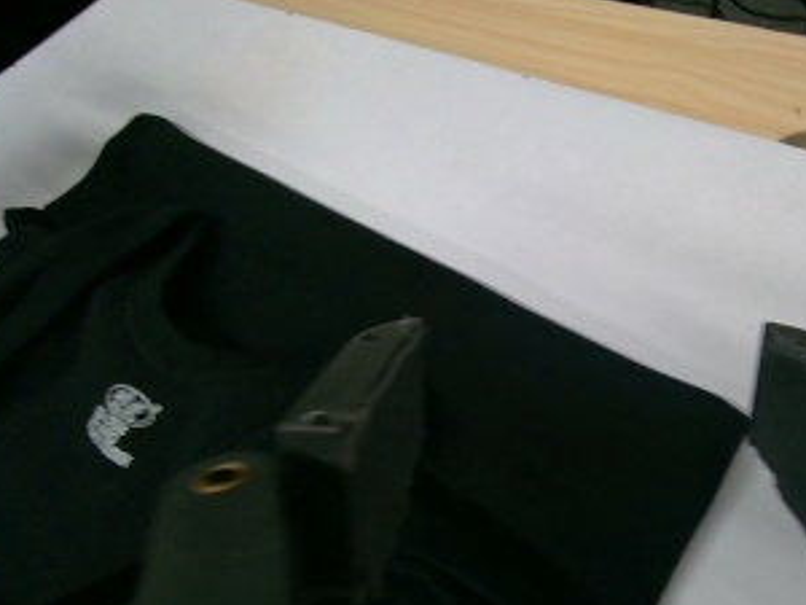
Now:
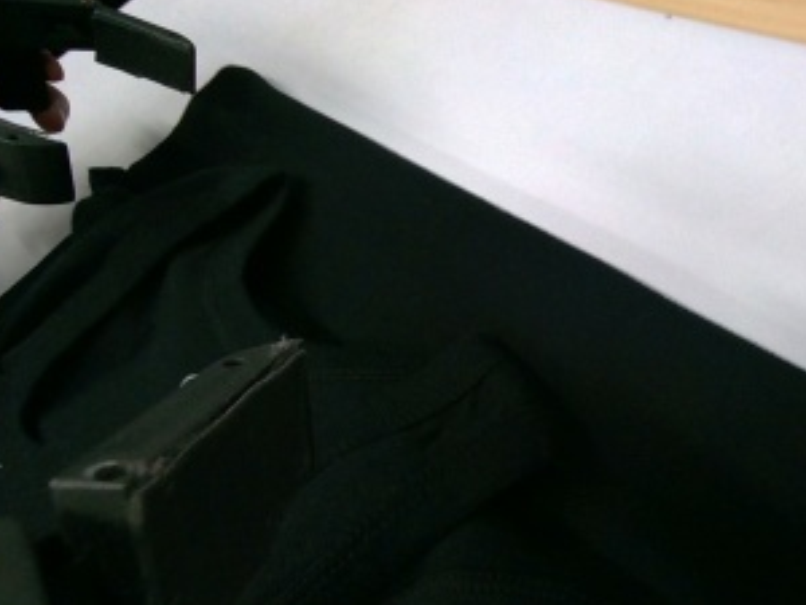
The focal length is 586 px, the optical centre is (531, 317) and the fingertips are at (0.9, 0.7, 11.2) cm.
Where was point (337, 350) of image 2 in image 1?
[246, 355]
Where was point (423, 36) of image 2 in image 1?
[322, 88]
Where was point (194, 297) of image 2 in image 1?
[117, 319]
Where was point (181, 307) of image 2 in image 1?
[104, 329]
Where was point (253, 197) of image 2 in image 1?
[169, 232]
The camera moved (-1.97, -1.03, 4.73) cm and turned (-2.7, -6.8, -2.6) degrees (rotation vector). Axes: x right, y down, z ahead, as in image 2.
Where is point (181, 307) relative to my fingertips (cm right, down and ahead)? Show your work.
Same point in image 1: (104, 329)
Lens distortion: small, but there's too little parallax to triangulate reliably
Depth by eye ≈ 21.7 cm
Right of the camera ≈ -13.1 cm
Down from the camera ≈ -0.3 cm
From the fingertips = (right, down, depth) - fingertips = (-13.1, -0.3, 21.7) - (0.9, 0.7, 11.2) = (-14.0, -1.0, 10.5) cm
If I closed now, would that point be between the fingertips? no
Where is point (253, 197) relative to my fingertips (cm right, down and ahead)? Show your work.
Same point in image 1: (169, 232)
Lens distortion: small
With the camera's turn undone = (169, 232) rotated by (2.7, 6.8, 2.6) degrees = (261, 196)
Parallax in x = 261 - 253 = 8 px, too small to triangulate
Depth by eye ≈ 24.1 cm
Right of the camera = (x - centre x) × depth / focal length = (253 - 531) × 24.1 / 586 = -11.4 cm
Down from the camera = (y - centre y) × depth / focal length = (197 - 317) × 24.1 / 586 = -4.9 cm
From the fingertips = (right, down, depth) - fingertips = (-11.4, -4.9, 24.1) - (0.9, 0.7, 11.2) = (-12.3, -5.6, 12.9) cm
If I closed now, would that point be between the fingertips? no
